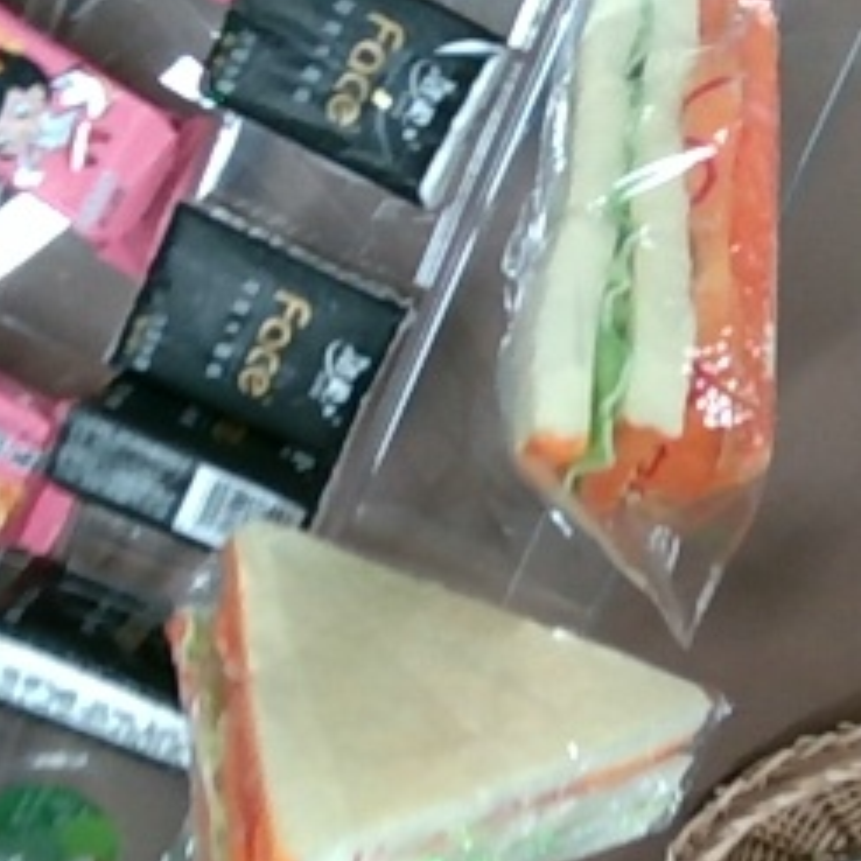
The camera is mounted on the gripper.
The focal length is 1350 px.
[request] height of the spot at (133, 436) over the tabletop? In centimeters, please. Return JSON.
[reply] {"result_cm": 14.5}
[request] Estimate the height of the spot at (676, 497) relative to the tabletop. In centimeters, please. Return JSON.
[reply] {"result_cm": 24.3}
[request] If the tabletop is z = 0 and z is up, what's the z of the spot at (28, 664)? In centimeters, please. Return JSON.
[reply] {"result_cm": 14.4}
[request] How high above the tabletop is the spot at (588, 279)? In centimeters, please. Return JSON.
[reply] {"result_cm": 23.4}
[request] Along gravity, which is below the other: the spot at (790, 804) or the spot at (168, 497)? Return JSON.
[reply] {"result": "spot at (790, 804)"}
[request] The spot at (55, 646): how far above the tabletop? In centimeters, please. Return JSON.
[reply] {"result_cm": 14.2}
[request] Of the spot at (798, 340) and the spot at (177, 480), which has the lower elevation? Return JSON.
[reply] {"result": "spot at (798, 340)"}
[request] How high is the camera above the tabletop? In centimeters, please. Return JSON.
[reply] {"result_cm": 50.9}
